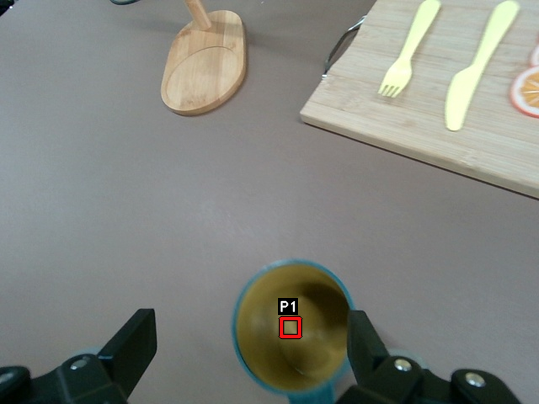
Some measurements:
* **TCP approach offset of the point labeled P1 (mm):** 107
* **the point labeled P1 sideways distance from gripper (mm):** 26 right
